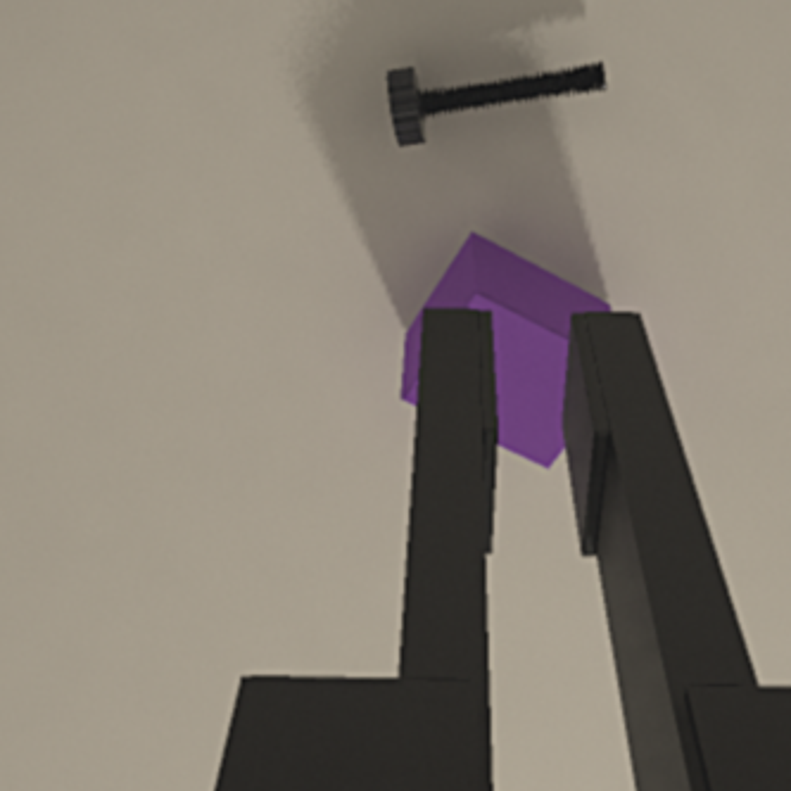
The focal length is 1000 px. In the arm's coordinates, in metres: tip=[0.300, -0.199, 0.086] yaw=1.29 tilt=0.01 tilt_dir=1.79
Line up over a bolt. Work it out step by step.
Bolt: at (483, 93)
Where the gripper would land: (506, 203)
Offset right in the image ≈ -0.005 m
Offset up in the image ≈ 0.021 m
Image right, in the arm's axes = (cos(yaw), sin(yaw)) = (cos(1.29), sin(1.29)) = (0.277, 0.961)
Image up, in the arm's axes = (-sin(yaw), cos(yaw)) = (-0.961, 0.277)
Move = offset right * image right + offset up * image up = -0.005 * (0.277, 0.961) + 0.021 * (-0.961, 0.277) = (-0.022, 0.001) m
New position = tip + move = (0.300, -0.199) + (-0.022, 0.001) = (0.278, -0.198) m
Length of the move = sqrt((-0.022)^2 + 0.001^2) = 0.022 m
Lined up before the move (within 0.02 m)? 0.022 >= 0.02, so no
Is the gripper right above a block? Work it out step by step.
Block: at (521, 340)
Where the gripper would land: (506, 203)
Offset right in the image ≈ 0.002 m
Offset up in the image ≈ -0.014 m
Image right, in the arm's axes = (cos(yaw), sin(yaw)) = (cos(1.29), sin(1.29)) = (0.277, 0.961)
Image up, in the arm's axes = (-sin(yaw), cos(yaw)) = (-0.961, 0.277)
Move = offset right * image right + offset up * image up = 0.002 * (0.277, 0.961) + (-0.014) * (-0.961, 0.277) = (0.014, -0.002) m
New position = tip + move = (0.300, -0.199) + (0.014, -0.002) = (0.314, -0.201) m
Length of the move = sqrt(0.014^2 + (-0.002)^2) = 0.014 m
Lined up (within 0.02 m)? 0.014 < 0.02, so yes
